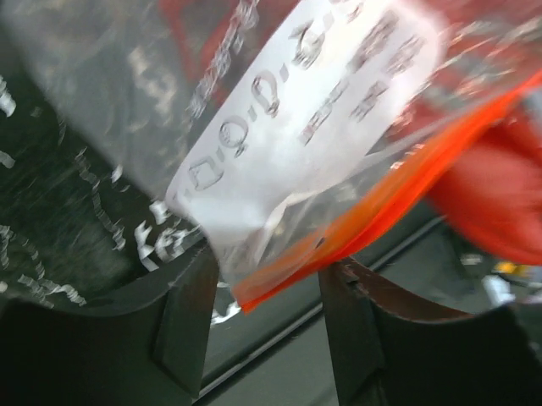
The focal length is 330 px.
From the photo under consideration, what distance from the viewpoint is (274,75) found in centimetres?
10.2

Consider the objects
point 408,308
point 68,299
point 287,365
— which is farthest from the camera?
point 287,365

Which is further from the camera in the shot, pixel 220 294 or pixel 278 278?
pixel 220 294

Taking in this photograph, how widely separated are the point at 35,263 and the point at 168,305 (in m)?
0.15

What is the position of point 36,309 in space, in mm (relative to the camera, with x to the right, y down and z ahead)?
(-28, 12, 38)

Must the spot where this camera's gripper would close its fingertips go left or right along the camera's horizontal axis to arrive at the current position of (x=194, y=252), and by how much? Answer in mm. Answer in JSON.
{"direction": "left", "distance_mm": 28}

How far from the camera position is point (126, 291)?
0.09m

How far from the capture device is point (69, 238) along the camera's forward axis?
19.5cm

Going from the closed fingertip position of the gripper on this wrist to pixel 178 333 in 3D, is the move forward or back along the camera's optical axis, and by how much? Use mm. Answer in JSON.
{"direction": "back", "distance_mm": 64}

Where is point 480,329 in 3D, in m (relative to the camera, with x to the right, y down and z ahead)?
(0.025, 0.015, 0.039)

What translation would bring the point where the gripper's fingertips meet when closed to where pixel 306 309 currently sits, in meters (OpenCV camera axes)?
(0.029, 0.063, 0.114)

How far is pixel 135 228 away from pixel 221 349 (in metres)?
0.10

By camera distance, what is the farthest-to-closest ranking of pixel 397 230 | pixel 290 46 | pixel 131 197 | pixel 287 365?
1. pixel 397 230
2. pixel 287 365
3. pixel 131 197
4. pixel 290 46

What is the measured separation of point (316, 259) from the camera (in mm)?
104

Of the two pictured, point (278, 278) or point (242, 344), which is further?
point (242, 344)

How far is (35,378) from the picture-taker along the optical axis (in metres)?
0.04

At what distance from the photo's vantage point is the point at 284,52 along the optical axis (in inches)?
3.96

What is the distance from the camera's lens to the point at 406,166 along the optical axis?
91 millimetres

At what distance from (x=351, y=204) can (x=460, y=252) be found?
32.2 centimetres

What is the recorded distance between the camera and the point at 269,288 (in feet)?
0.38

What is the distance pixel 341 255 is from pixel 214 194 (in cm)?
4.5

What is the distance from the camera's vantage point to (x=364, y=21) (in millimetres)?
96

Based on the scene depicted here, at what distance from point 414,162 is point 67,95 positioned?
8.50 inches

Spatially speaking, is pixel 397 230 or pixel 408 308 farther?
pixel 397 230

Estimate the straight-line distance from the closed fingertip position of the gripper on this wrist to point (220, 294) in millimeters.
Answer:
99

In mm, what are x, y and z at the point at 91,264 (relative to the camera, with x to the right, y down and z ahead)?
(-110, 35, 198)

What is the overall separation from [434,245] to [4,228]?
14.31 inches
